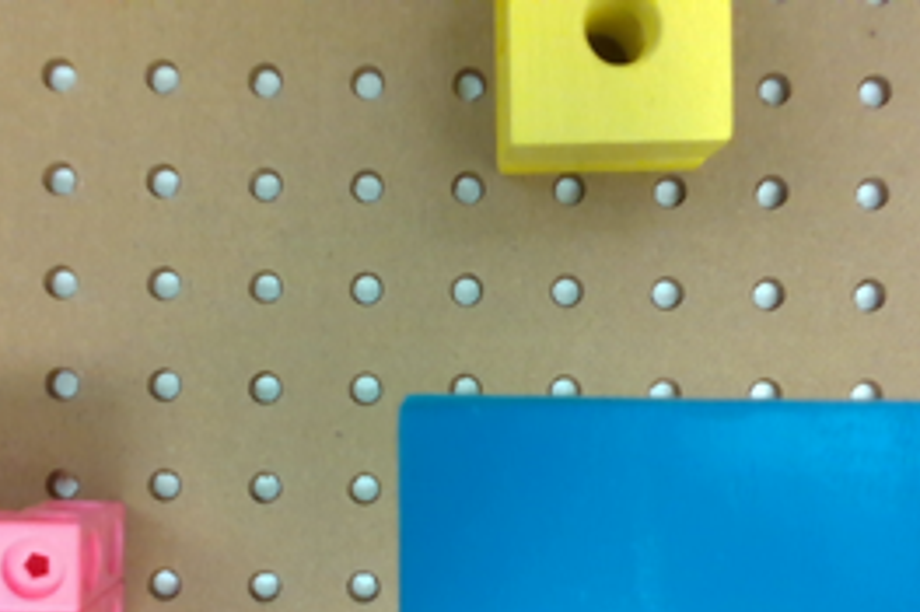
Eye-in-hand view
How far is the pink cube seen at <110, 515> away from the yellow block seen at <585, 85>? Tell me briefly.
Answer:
14.9 centimeters
